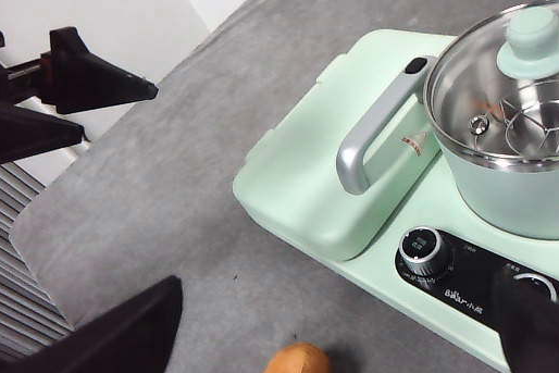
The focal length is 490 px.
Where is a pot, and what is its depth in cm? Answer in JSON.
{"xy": [549, 100], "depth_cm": 37.7}
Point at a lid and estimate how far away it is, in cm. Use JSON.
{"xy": [518, 106], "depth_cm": 38.4}
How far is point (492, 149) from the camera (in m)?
0.351
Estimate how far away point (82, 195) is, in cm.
77.1
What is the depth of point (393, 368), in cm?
39.5
